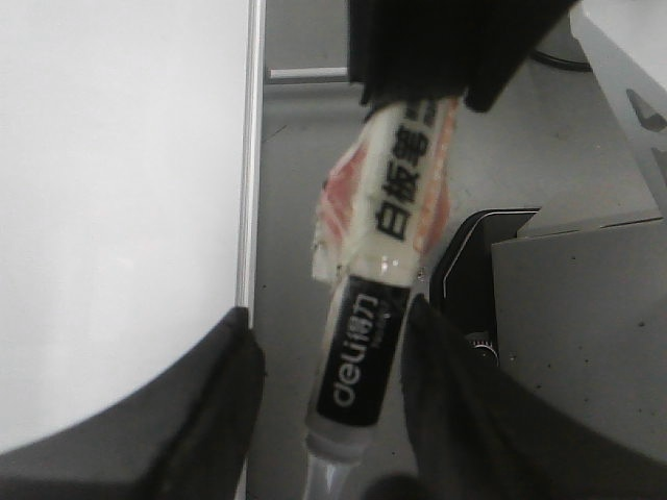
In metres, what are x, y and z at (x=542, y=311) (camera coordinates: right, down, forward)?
(0.279, 0.114, 0.690)

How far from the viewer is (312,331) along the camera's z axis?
1055 mm

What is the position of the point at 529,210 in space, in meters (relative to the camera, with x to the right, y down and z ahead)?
(0.366, -0.030, 0.961)

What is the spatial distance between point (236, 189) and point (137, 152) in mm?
86

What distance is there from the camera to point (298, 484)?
99.8 cm

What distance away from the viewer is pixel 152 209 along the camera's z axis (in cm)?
33.4

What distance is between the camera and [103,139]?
31.2 cm

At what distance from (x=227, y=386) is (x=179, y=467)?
26 millimetres

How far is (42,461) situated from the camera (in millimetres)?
62

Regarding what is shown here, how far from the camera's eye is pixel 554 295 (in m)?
0.66

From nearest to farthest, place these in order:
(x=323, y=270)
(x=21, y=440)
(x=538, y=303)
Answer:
1. (x=323, y=270)
2. (x=21, y=440)
3. (x=538, y=303)

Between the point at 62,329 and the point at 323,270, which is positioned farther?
the point at 62,329

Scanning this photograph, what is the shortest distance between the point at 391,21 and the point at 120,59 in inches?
11.40

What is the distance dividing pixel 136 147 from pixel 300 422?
32.36 inches

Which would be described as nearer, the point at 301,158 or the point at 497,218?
the point at 497,218

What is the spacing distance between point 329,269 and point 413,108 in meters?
0.04

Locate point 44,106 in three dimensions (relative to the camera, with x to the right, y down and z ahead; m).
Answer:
(-0.160, -0.066, 0.284)

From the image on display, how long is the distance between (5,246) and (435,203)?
9.64 inches

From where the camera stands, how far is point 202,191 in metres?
0.37

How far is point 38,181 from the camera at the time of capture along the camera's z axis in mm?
277

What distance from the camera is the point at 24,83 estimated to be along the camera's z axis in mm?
277

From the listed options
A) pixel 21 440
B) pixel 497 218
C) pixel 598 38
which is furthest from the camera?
pixel 497 218

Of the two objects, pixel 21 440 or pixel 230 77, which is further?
pixel 230 77
